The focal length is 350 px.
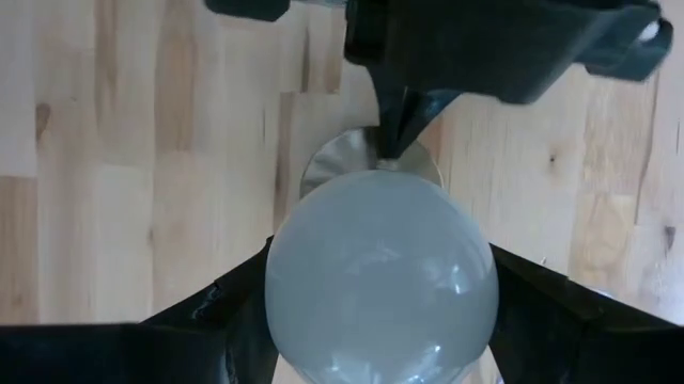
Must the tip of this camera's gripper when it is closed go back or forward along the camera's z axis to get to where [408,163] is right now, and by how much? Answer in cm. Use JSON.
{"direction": "forward", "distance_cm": 12.6}

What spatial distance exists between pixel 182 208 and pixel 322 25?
0.17 metres

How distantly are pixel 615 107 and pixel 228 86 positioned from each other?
278 mm

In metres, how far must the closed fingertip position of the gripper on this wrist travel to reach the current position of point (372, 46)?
0.09

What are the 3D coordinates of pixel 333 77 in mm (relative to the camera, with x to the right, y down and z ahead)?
(-9, -84, 248)

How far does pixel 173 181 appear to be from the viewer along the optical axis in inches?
10.10

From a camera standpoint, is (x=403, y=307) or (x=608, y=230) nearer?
(x=403, y=307)

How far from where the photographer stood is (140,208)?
259 mm

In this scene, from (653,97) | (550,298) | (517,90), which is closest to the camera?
(550,298)

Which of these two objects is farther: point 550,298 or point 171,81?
point 171,81

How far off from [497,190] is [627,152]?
97 millimetres

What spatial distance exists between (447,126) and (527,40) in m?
0.17

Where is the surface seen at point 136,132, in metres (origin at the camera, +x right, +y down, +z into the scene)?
(-0.155, -0.046, 0.254)

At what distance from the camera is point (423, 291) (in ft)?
0.23

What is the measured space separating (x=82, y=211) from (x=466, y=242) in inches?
11.47

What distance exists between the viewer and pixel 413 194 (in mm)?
77

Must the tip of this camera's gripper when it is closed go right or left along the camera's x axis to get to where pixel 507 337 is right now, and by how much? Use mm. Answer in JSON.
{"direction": "right", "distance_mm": 27}

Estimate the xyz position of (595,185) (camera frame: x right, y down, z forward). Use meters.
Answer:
(0.181, -0.007, 0.250)

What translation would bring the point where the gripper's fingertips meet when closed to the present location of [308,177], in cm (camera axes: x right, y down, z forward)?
(-3.4, -2.9, 10.8)

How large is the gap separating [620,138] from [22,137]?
17.26 inches

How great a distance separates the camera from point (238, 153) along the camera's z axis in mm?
254

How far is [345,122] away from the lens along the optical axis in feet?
0.82

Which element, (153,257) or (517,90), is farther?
(153,257)

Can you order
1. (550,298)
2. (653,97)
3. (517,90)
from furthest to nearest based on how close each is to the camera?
(653,97), (517,90), (550,298)

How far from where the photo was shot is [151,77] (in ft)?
0.82

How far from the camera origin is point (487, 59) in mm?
89

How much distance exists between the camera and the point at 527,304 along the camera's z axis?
7.3cm
